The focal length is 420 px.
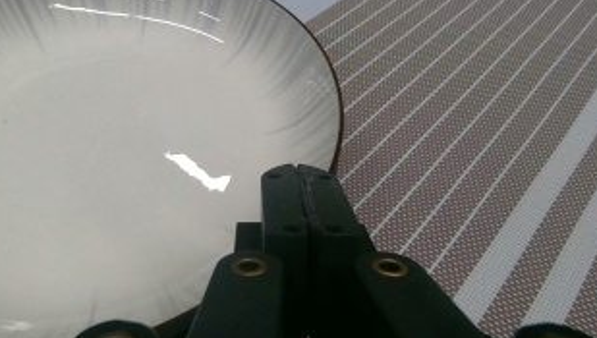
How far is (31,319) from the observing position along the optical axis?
0.398 feet

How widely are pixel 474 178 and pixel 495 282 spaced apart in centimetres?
5.1

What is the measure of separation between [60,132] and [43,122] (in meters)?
0.01

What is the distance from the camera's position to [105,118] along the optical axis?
188mm

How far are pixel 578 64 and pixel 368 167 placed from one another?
0.15 meters

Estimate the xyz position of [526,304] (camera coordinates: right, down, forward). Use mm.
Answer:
(84, 50, 160)

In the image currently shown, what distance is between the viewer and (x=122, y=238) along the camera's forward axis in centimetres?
15.5

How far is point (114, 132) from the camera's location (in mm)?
185

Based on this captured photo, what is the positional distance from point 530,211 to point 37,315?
0.637 feet

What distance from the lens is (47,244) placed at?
150 mm

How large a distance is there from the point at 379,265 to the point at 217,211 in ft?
0.34

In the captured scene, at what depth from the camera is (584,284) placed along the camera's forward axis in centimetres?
16.8

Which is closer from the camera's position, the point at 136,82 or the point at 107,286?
the point at 107,286

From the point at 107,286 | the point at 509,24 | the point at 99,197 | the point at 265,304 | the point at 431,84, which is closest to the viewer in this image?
the point at 265,304

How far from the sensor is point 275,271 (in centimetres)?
7.0

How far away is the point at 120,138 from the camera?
0.601 ft

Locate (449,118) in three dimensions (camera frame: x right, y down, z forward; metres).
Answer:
(0.075, -0.025, 0.219)

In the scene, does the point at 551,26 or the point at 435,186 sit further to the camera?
the point at 551,26

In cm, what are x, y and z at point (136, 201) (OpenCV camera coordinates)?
(-6.6, 1.3, 16.6)

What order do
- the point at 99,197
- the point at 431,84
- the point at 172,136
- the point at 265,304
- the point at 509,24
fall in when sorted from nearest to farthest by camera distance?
the point at 265,304 → the point at 99,197 → the point at 172,136 → the point at 431,84 → the point at 509,24

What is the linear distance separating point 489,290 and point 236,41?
153 millimetres

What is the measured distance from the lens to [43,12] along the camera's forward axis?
19.1 centimetres

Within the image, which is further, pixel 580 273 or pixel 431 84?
pixel 431 84
